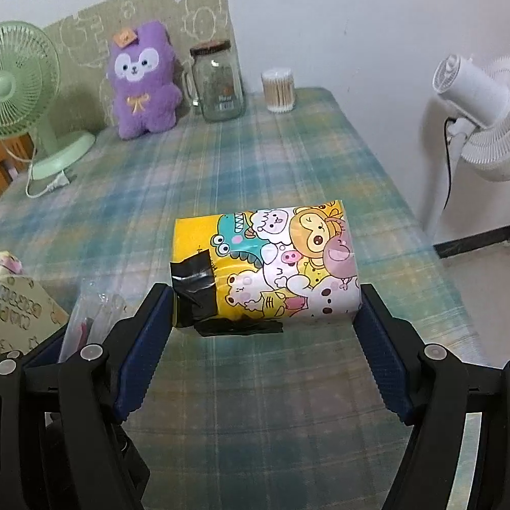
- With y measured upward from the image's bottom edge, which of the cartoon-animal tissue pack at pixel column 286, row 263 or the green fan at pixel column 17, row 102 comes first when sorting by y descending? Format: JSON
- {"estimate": "the green fan"}
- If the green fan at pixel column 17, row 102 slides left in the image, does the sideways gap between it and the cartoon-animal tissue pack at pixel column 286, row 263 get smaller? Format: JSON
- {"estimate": "no"}
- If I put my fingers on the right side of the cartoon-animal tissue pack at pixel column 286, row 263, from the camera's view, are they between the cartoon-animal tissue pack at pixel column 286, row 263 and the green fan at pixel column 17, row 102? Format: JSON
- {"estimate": "no"}
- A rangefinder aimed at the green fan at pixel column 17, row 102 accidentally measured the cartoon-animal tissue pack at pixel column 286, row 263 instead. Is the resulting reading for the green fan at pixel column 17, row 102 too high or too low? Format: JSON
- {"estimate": "too low"}
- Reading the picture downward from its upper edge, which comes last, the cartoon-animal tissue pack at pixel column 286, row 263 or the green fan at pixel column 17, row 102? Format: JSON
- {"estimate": "the cartoon-animal tissue pack"}
